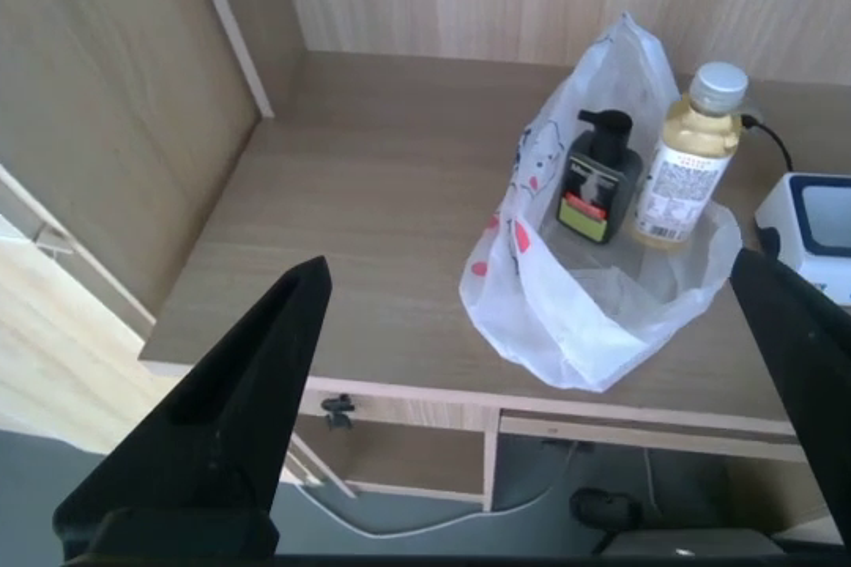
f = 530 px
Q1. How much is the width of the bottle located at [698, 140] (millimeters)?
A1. About 58 mm

